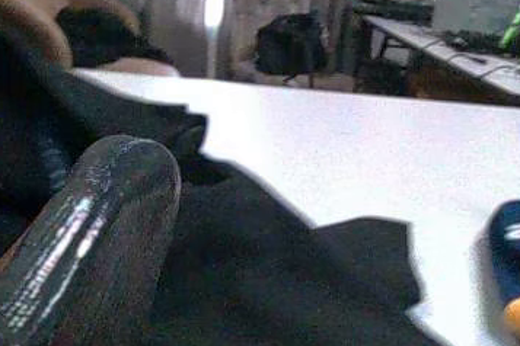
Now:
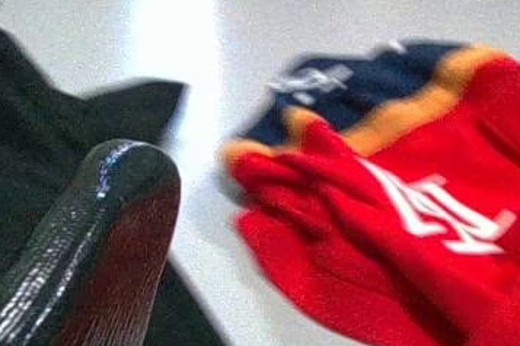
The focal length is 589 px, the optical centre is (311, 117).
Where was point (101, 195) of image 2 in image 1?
on the gripper
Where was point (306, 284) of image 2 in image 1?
out of view
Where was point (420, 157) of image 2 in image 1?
out of view
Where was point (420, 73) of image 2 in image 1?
out of view
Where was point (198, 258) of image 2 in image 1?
out of view
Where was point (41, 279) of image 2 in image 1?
on the gripper
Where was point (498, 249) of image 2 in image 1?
out of view
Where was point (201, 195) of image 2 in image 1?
[485, 343]
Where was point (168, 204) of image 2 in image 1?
on the gripper
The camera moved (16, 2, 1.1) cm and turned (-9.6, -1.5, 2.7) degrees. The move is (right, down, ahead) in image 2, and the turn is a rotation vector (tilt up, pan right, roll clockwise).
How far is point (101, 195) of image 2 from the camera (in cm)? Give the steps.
Match in image 1: it moves with the camera, so can't triangulate
Depth by eye ≈ 7.2 cm
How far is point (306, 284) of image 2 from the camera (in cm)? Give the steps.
Match in image 1: out of view, so can't triangulate
Depth by eye ≈ 24.3 cm
